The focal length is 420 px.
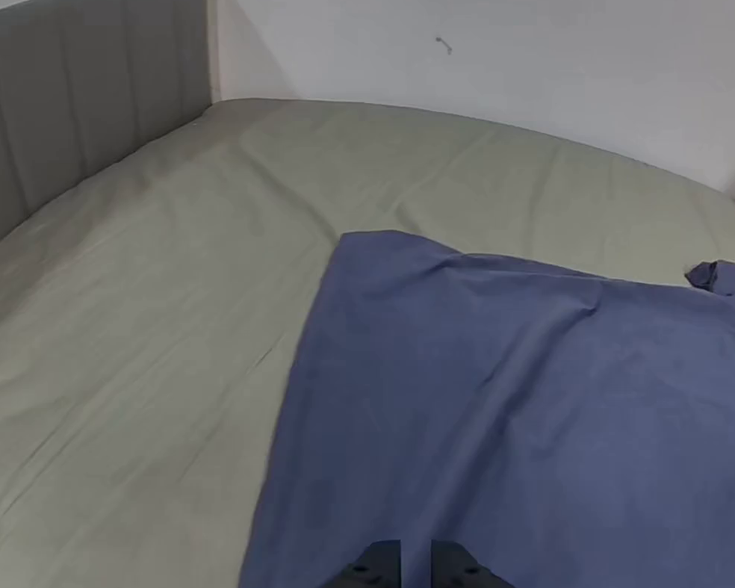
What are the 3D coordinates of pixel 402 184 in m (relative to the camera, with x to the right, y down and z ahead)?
(0.048, -0.156, 0.596)

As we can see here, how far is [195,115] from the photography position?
0.98m

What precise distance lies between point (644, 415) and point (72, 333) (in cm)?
52.3

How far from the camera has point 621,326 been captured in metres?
0.38

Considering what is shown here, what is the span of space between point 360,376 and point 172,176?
504 millimetres

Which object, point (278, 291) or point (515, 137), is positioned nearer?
point (278, 291)

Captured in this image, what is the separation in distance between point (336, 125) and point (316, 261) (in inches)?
19.96

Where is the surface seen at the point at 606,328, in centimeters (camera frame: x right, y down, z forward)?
(23.4, 2.8, 37.2)

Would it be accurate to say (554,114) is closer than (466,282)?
No

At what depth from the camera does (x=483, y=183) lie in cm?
62.4

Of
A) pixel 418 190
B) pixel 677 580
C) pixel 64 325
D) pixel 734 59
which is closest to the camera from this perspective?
pixel 677 580

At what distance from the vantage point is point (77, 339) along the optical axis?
1.133ft

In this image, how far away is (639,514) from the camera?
0.22 m

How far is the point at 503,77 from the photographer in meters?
0.90

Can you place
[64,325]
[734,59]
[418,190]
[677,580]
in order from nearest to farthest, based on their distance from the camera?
1. [677,580]
2. [64,325]
3. [418,190]
4. [734,59]

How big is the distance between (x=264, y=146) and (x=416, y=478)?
0.65m

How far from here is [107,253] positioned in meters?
0.46

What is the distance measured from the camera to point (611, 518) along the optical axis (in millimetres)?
219

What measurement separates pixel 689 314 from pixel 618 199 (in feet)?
1.03

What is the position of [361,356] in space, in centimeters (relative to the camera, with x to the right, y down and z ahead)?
(-0.5, 4.9, 33.4)

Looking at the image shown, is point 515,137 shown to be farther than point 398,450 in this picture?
Yes

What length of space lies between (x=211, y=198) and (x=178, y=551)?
18.06 inches

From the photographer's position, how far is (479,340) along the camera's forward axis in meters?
0.35
